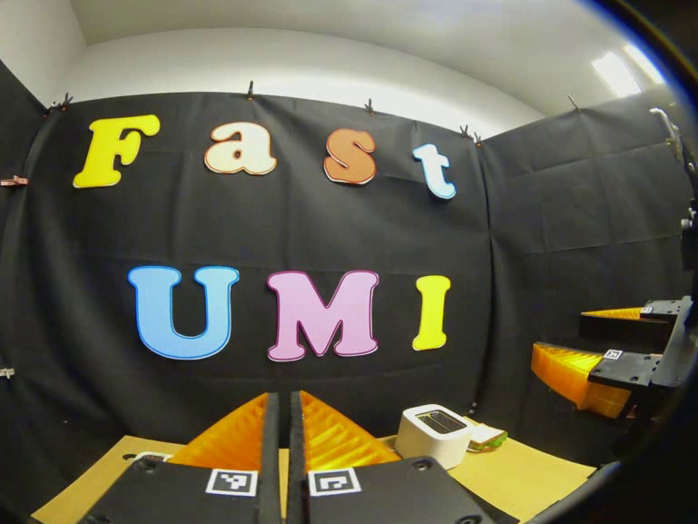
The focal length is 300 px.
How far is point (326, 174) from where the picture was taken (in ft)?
3.013

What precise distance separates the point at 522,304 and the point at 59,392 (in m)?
1.666

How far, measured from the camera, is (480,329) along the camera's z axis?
1.104 meters

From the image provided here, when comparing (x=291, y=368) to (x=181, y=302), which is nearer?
(x=181, y=302)

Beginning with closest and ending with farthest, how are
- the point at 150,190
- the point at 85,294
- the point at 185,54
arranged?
1. the point at 85,294
2. the point at 150,190
3. the point at 185,54

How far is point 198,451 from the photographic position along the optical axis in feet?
0.226

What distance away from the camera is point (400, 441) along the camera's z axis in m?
0.670

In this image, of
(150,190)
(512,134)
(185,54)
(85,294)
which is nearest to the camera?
(85,294)

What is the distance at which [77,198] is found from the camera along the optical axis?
1.907ft

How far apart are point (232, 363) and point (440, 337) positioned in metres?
0.726

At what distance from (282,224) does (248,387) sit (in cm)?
56.9

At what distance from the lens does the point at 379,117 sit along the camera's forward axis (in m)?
1.017

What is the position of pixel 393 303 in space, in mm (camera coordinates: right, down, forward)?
(152, 156, 954)

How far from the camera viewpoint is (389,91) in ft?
3.919

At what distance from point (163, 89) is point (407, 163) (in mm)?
1010

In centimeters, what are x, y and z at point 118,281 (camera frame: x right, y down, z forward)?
(-63.8, 6.8, 62.5)

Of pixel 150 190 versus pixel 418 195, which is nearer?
pixel 150 190

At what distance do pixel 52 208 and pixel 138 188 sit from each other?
0.326 metres

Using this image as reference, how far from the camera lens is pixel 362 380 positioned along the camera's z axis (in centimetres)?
88.9

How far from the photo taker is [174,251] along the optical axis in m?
0.711

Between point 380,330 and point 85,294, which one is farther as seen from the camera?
point 380,330

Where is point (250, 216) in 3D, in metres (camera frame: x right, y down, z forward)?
(-0.289, -0.154, 0.812)

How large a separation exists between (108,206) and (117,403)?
2.268 feet
